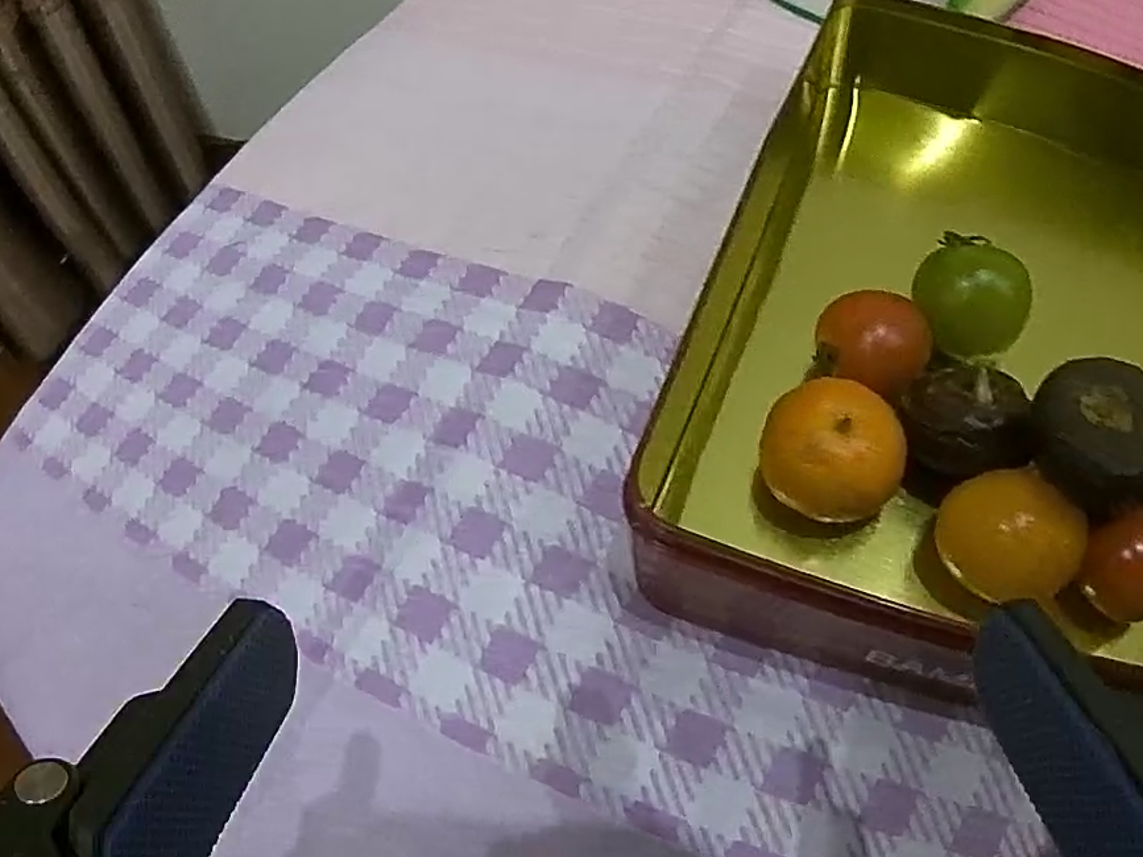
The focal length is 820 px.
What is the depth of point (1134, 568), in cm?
17.5
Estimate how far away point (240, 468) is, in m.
0.232
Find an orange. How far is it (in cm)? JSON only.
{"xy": [833, 442], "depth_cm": 19.6}
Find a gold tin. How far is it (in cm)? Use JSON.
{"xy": [920, 120], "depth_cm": 30.8}
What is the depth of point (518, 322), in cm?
25.6
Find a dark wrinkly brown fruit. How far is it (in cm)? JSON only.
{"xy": [965, 418], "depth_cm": 19.8}
